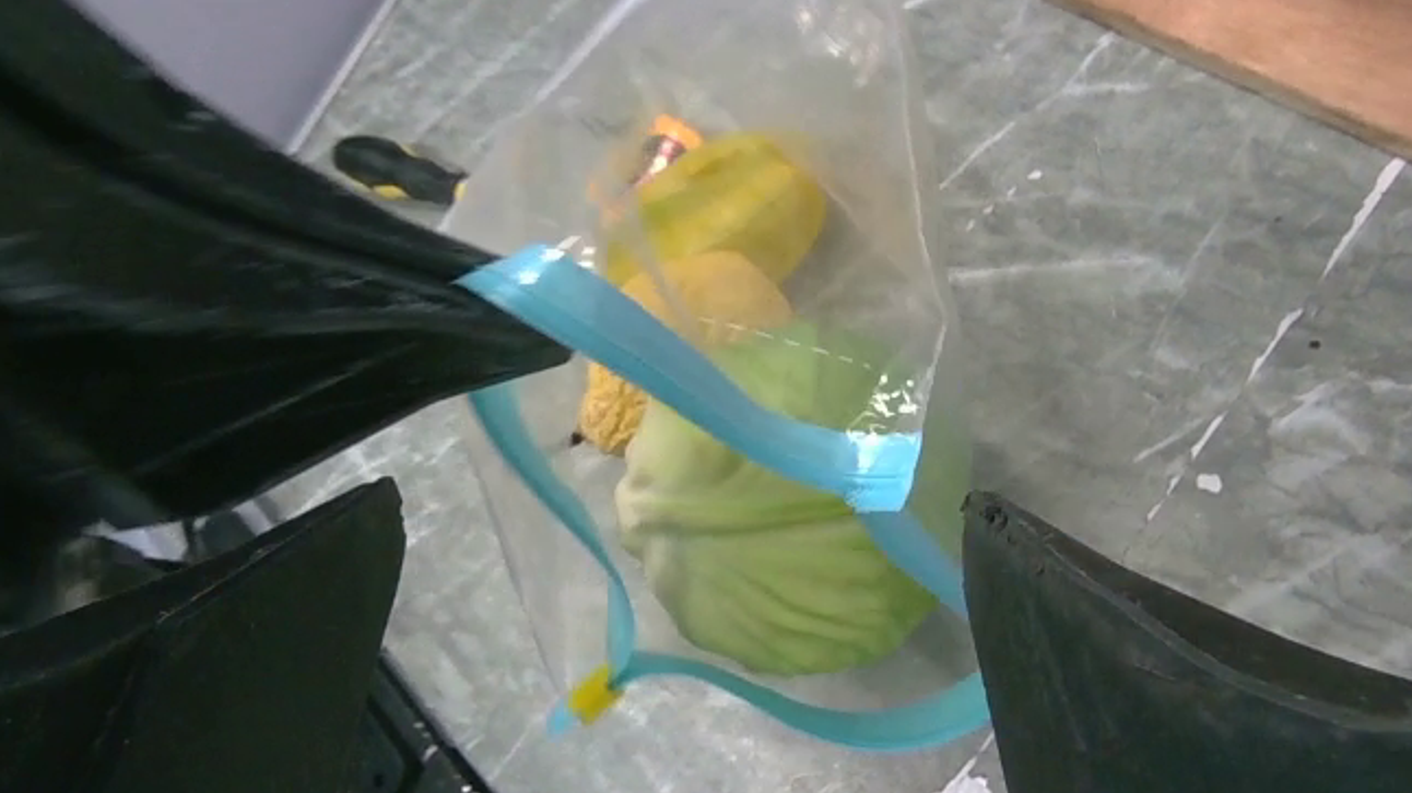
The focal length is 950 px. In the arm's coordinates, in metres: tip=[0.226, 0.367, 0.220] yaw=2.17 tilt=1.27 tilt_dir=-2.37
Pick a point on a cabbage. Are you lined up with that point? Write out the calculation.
Cabbage: at (752, 525)
Spot straight below the gripper: (927, 607)
Gap right in the picture ≈ -0.031 m
Gap up in the picture ≈ 0.018 m
Picture right, in the arm's axes = (cos(yaw), sin(yaw)) = (cos(2.17), sin(2.17)) = (-0.564, 0.826)
Picture up, in the arm's axes = (-sin(yaw), cos(yaw)) = (-0.826, -0.564)
Move = gap right × picture right + gap up × picture up = -0.031 × (-0.564, 0.826) + 0.018 × (-0.826, -0.564) = (0.003, -0.036) m
New position = tip + move = (0.226, 0.367) + (0.003, -0.036) = (0.229, 0.331) m
Distance to move = √(0.003² + (-0.036)²) = 0.036 m
Lined up (within 0.02 m)? 0.036 ≥ 0.02, so no
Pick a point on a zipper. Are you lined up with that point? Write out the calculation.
Zipper: at (709, 405)
Spot straight below the gripper: (927, 607)
Gap right in the picture ≈ -0.004 m
Gap up in the picture ≈ 0.023 m
Picture right, in the arm's axes = (cos(yaw), sin(yaw)) = (cos(2.17), sin(2.17)) = (-0.564, 0.826)
Picture up, in the arm's axes = (-sin(yaw), cos(yaw)) = (-0.826, -0.564)
Move = gap right × picture right + gap up × picture up = -0.004 × (-0.564, 0.826) + 0.023 × (-0.826, -0.564) = (-0.017, -0.016) m
New position = tip + move = (0.226, 0.367) + (-0.017, -0.016) = (0.209, 0.351) m
Distance to move = √((-0.017)² + (-0.016)²) = 0.023 m
Lined up (within 0.02 m)? 0.023 ≥ 0.02, so no
